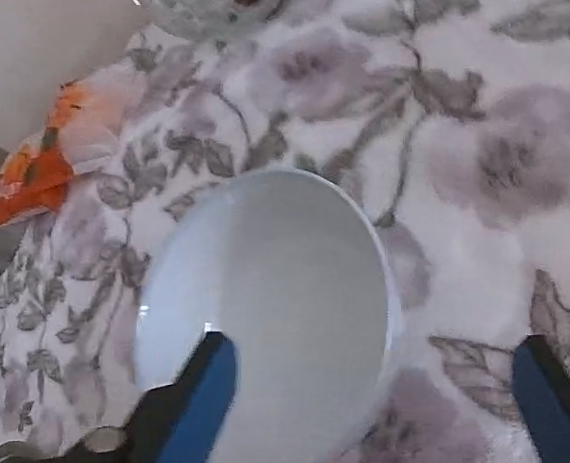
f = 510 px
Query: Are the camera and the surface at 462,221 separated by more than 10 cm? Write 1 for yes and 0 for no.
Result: 1
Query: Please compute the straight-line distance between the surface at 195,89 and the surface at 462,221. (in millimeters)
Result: approx. 216 mm
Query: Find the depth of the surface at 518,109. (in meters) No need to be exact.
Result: approx. 0.18 m
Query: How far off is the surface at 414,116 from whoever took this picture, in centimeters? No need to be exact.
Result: approx. 22 cm
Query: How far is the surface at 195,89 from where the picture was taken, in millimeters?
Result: approx. 331 mm
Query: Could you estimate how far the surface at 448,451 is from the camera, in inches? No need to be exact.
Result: approx. 6 in
